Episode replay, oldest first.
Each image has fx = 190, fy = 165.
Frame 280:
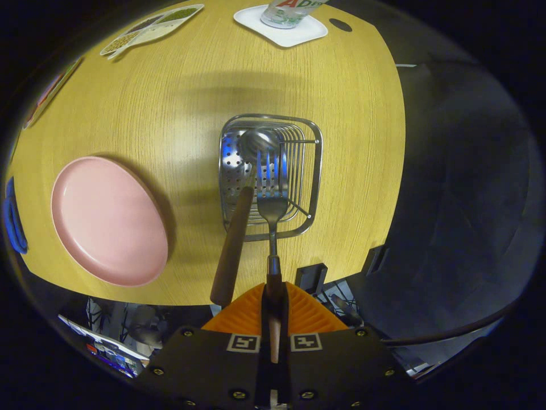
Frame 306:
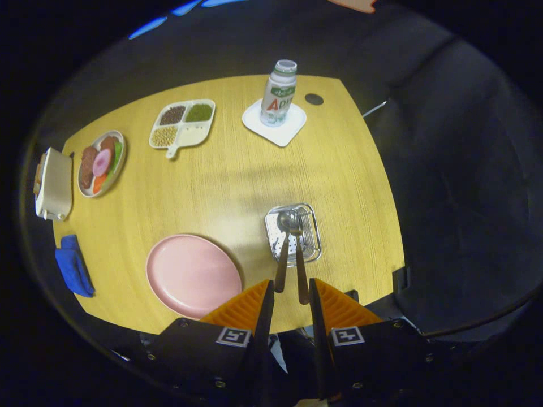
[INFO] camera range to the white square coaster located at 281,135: 403 millimetres
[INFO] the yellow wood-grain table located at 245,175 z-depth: 384 millimetres
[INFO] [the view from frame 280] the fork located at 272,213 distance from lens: 138 millimetres
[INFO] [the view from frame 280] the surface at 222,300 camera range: 100 millimetres
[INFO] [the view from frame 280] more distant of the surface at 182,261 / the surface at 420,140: The surface at 420,140
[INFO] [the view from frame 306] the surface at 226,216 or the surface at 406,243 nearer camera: The surface at 226,216
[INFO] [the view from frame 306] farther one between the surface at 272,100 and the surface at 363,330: The surface at 272,100
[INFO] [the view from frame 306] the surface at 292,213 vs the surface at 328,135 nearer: The surface at 292,213
